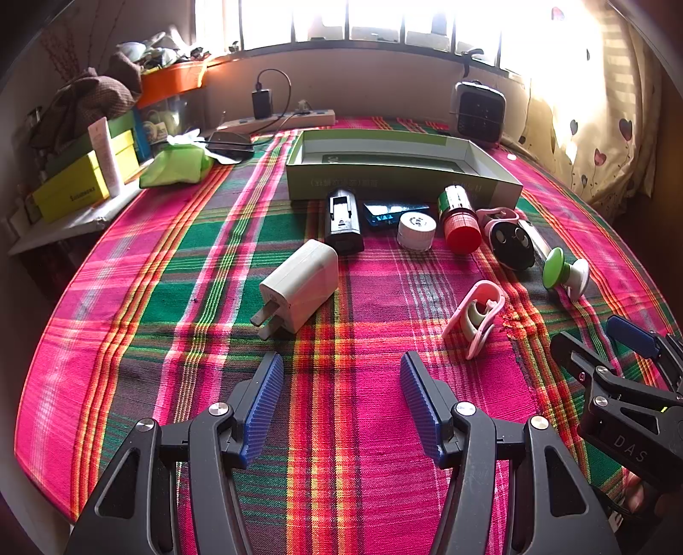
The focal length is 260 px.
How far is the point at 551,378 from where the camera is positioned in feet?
0.369

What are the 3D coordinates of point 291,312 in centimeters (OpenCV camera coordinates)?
(-2.4, 1.1, 12.4)

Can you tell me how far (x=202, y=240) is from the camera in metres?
0.199

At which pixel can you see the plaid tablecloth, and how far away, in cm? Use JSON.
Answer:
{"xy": [170, 264], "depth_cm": 17.9}

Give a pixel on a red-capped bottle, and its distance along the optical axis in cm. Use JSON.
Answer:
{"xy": [459, 217], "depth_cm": 17.2}

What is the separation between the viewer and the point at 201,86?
457mm

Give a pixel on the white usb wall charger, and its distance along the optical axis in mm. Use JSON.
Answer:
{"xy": [301, 290], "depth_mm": 123}

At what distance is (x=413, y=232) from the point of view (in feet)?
0.571

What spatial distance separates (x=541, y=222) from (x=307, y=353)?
0.290 meters

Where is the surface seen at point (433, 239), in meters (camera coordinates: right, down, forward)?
(0.073, -0.041, 0.197)

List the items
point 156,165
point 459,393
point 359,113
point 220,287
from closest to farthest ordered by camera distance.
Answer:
point 459,393 → point 220,287 → point 156,165 → point 359,113

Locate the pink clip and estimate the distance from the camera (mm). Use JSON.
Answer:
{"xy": [475, 315], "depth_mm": 130}

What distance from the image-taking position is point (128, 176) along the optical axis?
37.0 centimetres

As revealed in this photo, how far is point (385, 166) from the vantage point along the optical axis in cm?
20.7

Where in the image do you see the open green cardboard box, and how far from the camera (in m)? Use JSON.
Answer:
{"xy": [401, 183], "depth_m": 0.221}

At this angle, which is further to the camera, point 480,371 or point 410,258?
point 410,258

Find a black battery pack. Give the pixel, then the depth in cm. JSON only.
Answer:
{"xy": [341, 222], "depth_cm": 17.5}

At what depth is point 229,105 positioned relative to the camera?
54.3cm

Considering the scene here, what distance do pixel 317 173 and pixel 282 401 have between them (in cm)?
18.3

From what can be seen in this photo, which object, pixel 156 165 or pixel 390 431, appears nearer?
pixel 390 431

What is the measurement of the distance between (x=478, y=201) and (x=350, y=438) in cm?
24.3

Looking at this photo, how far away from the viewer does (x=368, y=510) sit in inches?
3.08

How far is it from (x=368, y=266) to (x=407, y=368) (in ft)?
0.275
